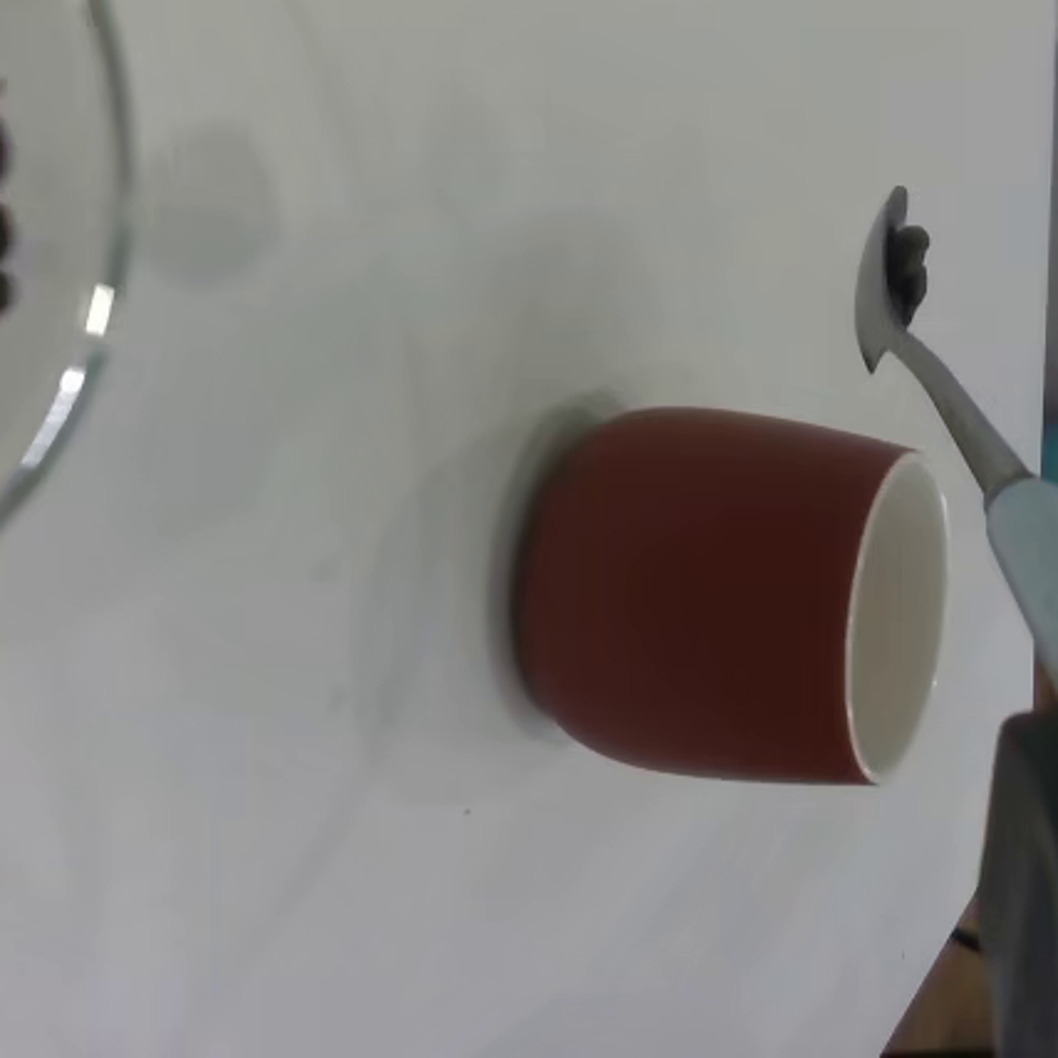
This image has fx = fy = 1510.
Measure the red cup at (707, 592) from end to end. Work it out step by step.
Real size ≈ 11.2 cm
Endpoints: (519, 569), (940, 622)
Size in pixels = √((940 − 519)² + (622 − 569)²) = 424 px
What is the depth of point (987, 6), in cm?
72.0
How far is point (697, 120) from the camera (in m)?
0.453
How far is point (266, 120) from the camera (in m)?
0.288
